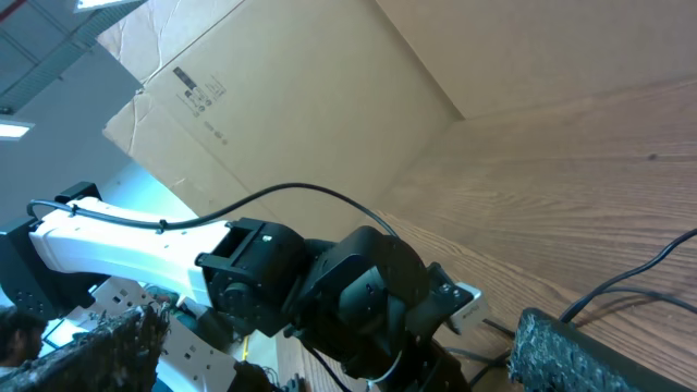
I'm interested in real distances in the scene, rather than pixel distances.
- Straight-line distance, the spot at pixel (x=59, y=152) to the spot at pixel (x=643, y=244)?
- About 471.8 centimetres
- Straight-line distance, the spot at pixel (x=437, y=186) to the spot at pixel (x=333, y=62)?
- About 50.3 centimetres
- Straight-line distance, the spot at pixel (x=334, y=92) to the spot at pixel (x=38, y=235)?
- About 87.3 centimetres
- Let me know the depth of the spot at pixel (x=38, y=235).
- About 30.7 centimetres
- When you look at this picture and think about how far things are from the camera, which would you say is nearer, the spot at pixel (x=59, y=152) or the spot at pixel (x=437, y=186)?
- The spot at pixel (x=437, y=186)
- In terms of distance from the camera, does the spot at pixel (x=333, y=62) exceed the spot at pixel (x=653, y=190)?
- Yes
- As seen in the photo, which lies farther from the camera: the spot at pixel (x=334, y=92) or the spot at pixel (x=643, y=244)?
- The spot at pixel (x=334, y=92)
